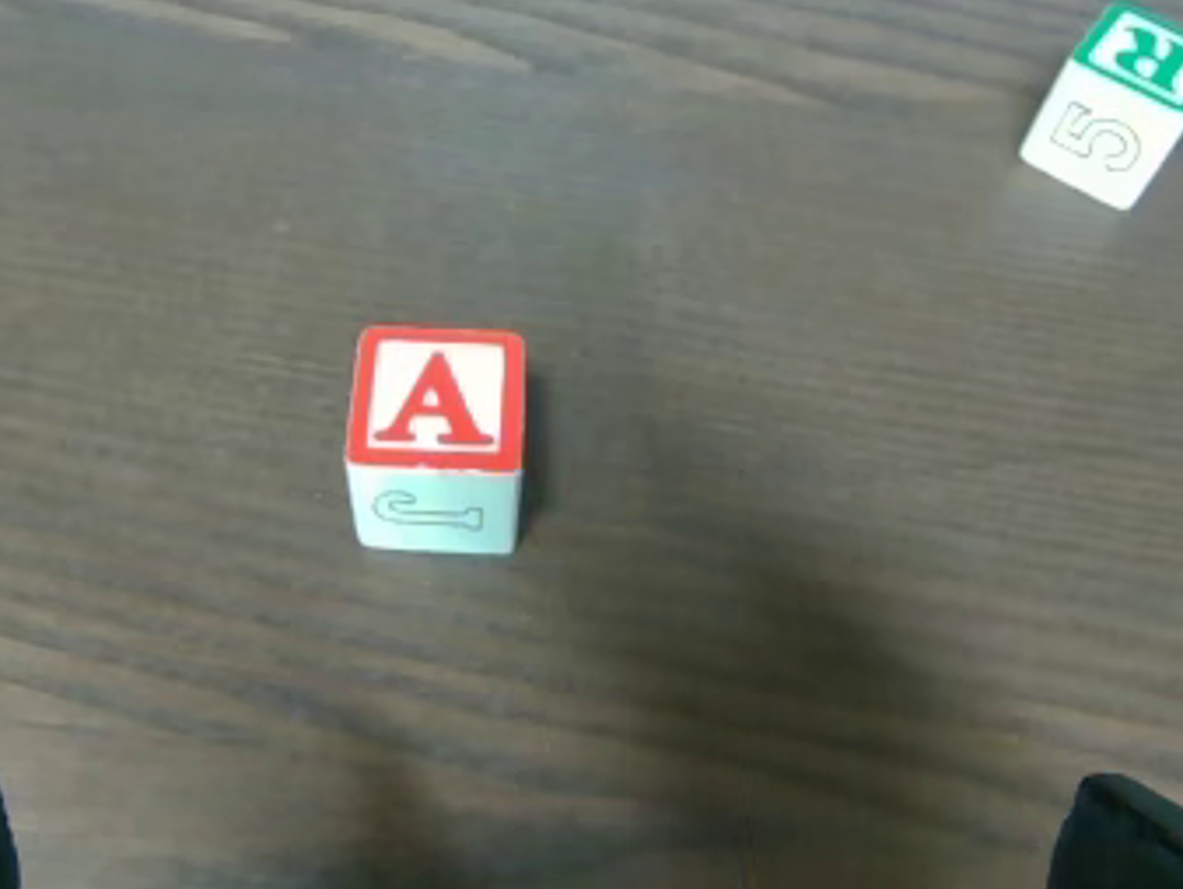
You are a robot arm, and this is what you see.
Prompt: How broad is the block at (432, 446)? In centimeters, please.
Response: 3cm.

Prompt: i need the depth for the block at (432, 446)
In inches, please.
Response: 8in.

